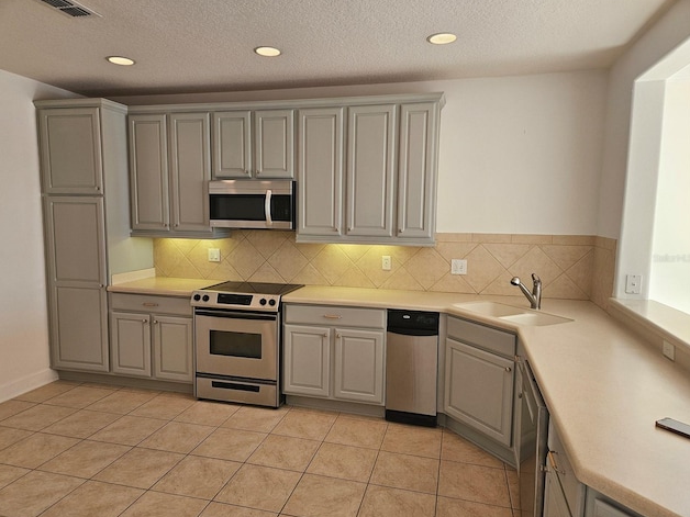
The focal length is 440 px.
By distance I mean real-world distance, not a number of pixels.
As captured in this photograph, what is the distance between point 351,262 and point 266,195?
90 cm

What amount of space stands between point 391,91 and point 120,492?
3289mm

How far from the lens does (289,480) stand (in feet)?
8.18

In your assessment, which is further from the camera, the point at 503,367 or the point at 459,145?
the point at 459,145

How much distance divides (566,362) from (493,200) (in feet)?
5.95

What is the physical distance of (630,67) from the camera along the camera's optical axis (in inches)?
106

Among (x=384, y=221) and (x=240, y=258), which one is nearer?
(x=384, y=221)

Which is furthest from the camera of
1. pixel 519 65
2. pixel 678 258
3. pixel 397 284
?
pixel 397 284

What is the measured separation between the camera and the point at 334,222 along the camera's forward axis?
344cm

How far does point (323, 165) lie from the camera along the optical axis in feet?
11.2

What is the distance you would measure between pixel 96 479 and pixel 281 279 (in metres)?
1.97

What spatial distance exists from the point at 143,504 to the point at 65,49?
111 inches

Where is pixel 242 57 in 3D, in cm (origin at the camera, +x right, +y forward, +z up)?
(-70, 298, 136)

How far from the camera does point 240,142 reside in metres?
3.55

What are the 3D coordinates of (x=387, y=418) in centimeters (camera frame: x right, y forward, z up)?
(31, 324, -118)

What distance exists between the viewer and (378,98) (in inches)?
128

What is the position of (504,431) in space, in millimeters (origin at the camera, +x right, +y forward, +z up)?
(954, 2639, -1037)

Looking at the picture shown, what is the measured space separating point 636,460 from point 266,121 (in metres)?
3.16

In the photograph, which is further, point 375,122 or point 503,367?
point 375,122

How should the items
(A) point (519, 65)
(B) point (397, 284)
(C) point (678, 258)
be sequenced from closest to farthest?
(C) point (678, 258) < (A) point (519, 65) < (B) point (397, 284)

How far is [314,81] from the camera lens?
138 inches

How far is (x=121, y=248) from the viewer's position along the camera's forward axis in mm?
3789

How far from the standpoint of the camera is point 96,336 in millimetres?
3730
